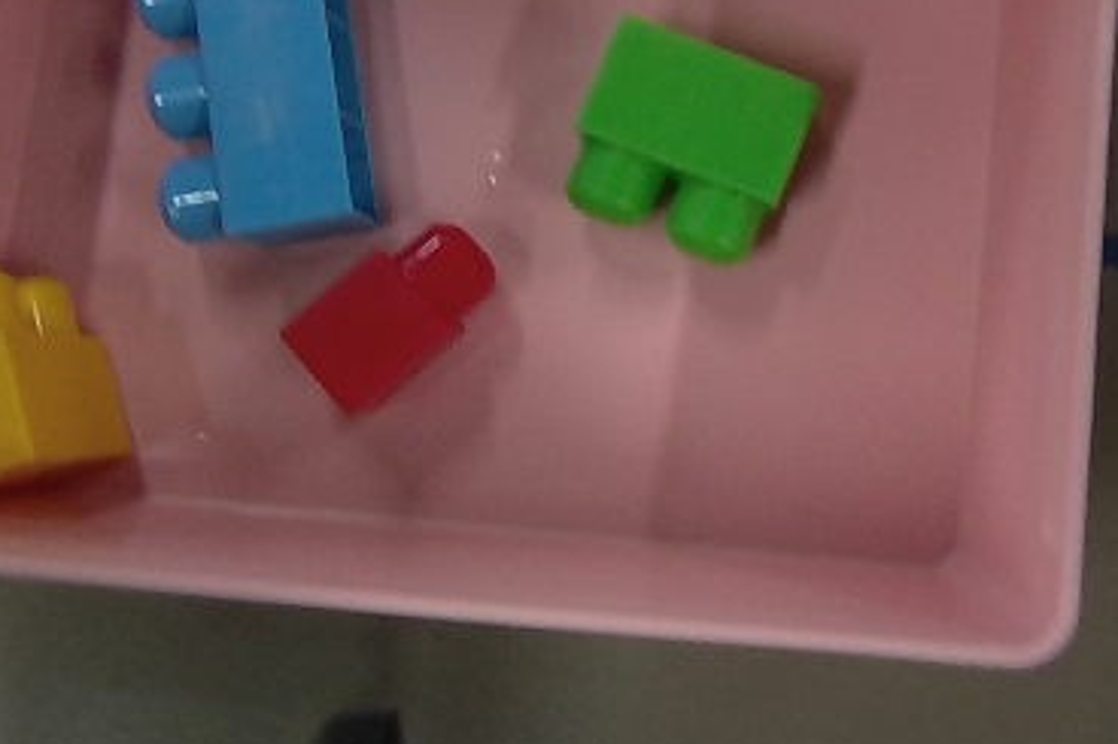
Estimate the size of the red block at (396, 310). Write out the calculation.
Real size ≈ 5.9 cm
Opposite edges: (316, 378), (476, 243)
Size in the image = √((476 - 316)² + (378 - 243)²) = 209 px
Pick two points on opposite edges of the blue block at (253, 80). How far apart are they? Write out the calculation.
Real size ≈ 6.0 cm
Opposite edges: (149, 95), (353, 66)
Size in the image = √((353 - 149)² + (95 - 66)²) = 206 px
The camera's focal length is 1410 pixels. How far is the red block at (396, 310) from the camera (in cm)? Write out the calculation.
Distance from the camera = focal length × real size / size in the image = 1410 × 5.9 / 209 = 39.8 cm
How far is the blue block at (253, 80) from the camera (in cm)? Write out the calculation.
Distance from the camera = focal length × real size / size in the image = 1410 × 6.0 / 206 = 41.1 cm
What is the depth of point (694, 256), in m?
0.44
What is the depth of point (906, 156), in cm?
44.3
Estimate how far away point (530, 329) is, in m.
0.44
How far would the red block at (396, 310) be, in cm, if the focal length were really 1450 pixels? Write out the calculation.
Distance from the camera = focal length × real size / size in the image = 1450 × 5.9 / 209 = 40.9 cm
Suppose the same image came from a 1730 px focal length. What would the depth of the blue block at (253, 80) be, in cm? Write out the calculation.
Distance from the camera = focal length × real size / size in the image = 1730 × 6.0 / 206 = 50.4 cm
